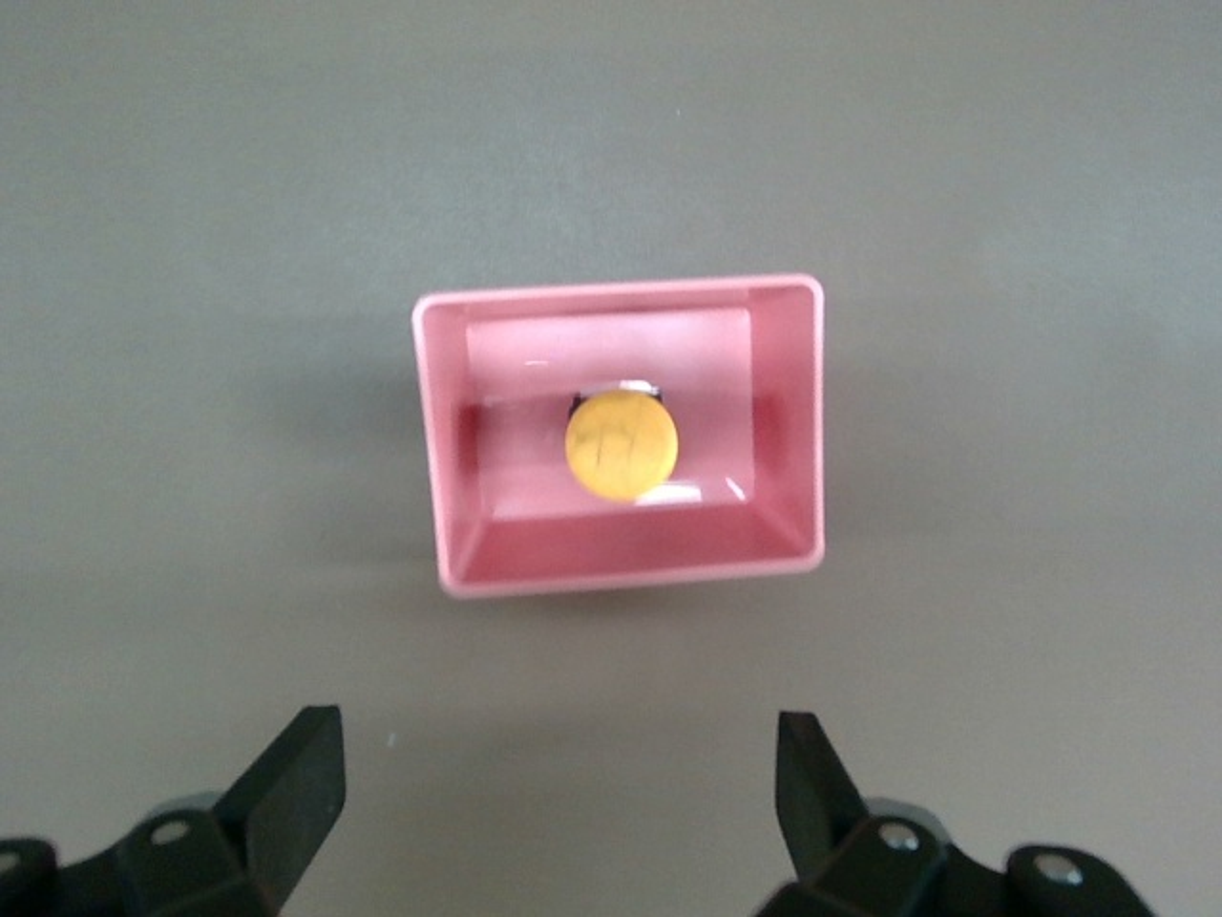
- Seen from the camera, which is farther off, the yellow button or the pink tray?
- the pink tray
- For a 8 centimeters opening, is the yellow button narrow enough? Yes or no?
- yes
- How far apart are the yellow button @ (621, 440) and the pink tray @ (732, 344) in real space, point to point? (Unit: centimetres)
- 10.4 centimeters
